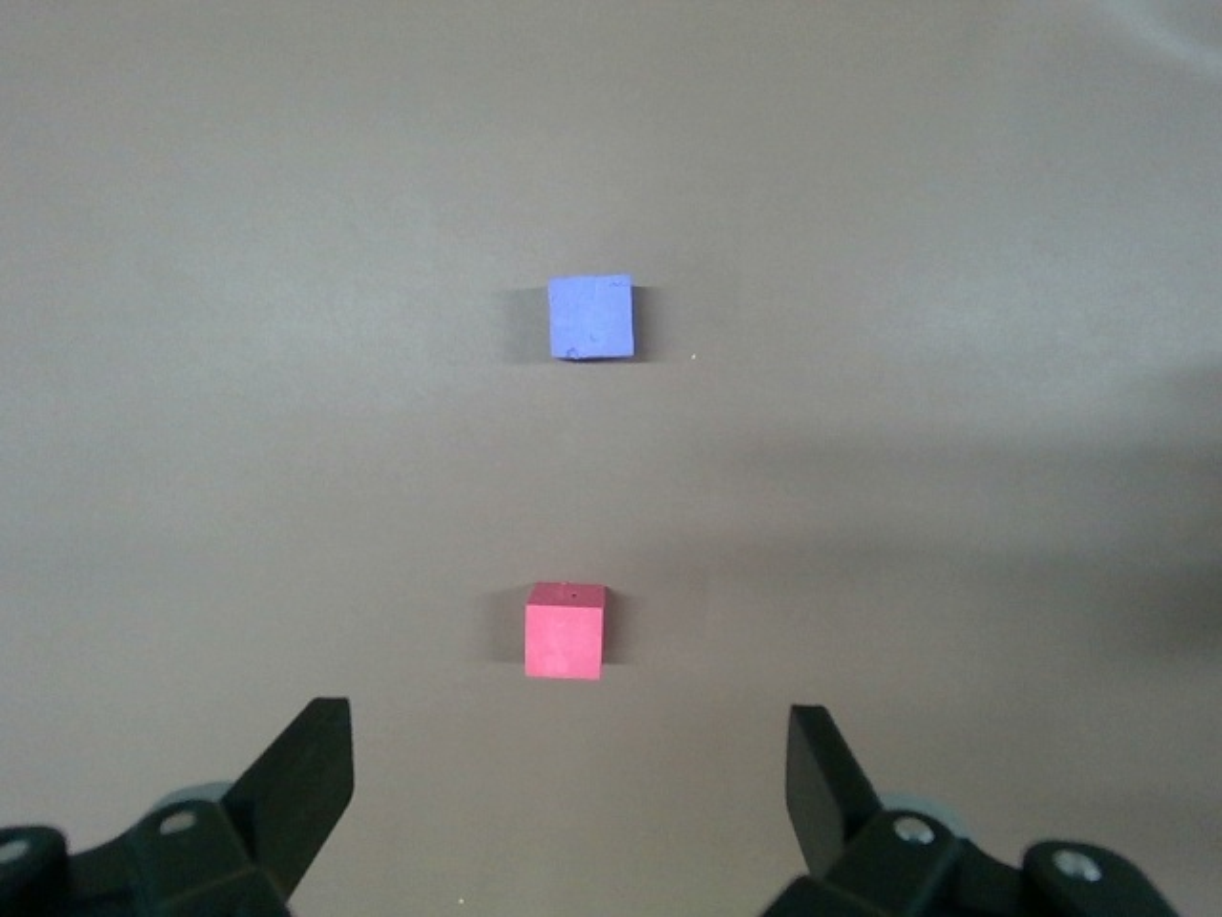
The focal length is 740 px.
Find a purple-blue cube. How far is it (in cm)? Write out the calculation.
Position in the image: (592, 306)
Edge pixels: (549, 319), (631, 316)
Apparent size = √((631 − 549)² + (319 − 316)²) = 82 px
Real size ≈ 6.1 cm
Depth = focal length × real size ÷ apparent size = 740 × 6.1 ÷ 82 = 55.0 cm
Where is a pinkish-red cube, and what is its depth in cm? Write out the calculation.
Position in the image: (562, 610)
Edge pixels: (563, 676), (566, 582)
Apparent size = √((566 − 563)² + (676 − 582)²) = 94 px
Real size ≈ 7.7 cm
Depth = focal length × real size ÷ apparent size = 740 × 7.7 ÷ 94 = 60.6 cm
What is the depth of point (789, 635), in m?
0.639
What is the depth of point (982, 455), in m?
0.617
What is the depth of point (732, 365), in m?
0.609
